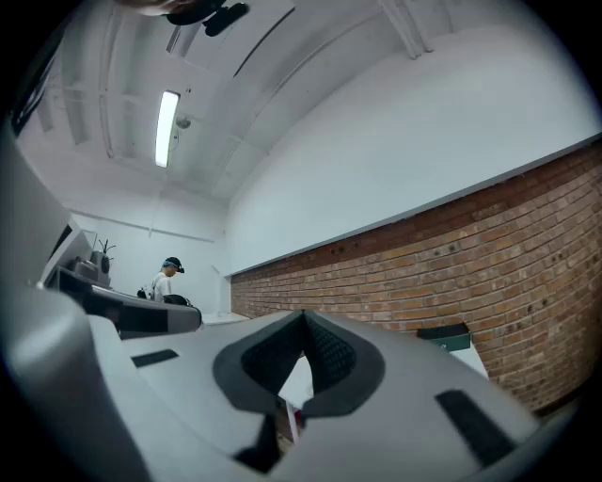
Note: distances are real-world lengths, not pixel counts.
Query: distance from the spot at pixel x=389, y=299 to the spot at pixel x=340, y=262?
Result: Approx. 412 mm.
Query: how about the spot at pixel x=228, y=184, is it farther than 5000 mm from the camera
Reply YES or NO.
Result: NO.
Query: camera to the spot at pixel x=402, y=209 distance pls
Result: Approx. 634 mm.
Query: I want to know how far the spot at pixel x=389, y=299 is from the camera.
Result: Approx. 713 mm.
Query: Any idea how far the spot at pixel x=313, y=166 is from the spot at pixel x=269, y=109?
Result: Approx. 1225 mm.
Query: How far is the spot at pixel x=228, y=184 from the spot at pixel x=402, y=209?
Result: Approx. 3078 mm.
